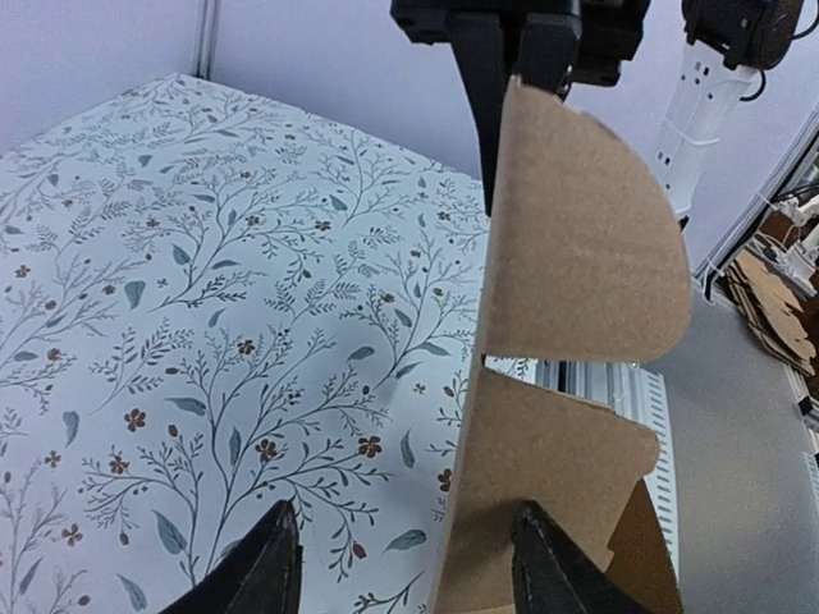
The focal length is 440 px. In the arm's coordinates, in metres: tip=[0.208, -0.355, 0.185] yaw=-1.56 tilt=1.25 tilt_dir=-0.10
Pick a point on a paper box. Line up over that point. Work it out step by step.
Paper box: pixel (586, 282)
Going straight down, the gripper lands at: (313, 599)
Error right in the image ≈ 0.020 m
Error up in the image ≈ 0.032 m
Image right, in the arm's axes = (cos(yaw), sin(yaw)) = (cos(-1.56), sin(-1.56)) = (0.011, -1.000)
Image up, in the arm's axes = (-sin(yaw), cos(yaw)) = (1.000, 0.011)
Move = error right × image right + error up × image up = 0.020 × (0.011, -1.000) + 0.032 × (1.000, 0.011) = (0.032, -0.020) m
Goal = tip + move = (0.208, -0.355) + (0.032, -0.020) = (0.240, -0.375) m
Distance to move = √(0.032² + (-0.020)²) = 0.038 m
Lined up to begin with (within 0.02 m)? 0.038 ≥ 0.02, so no
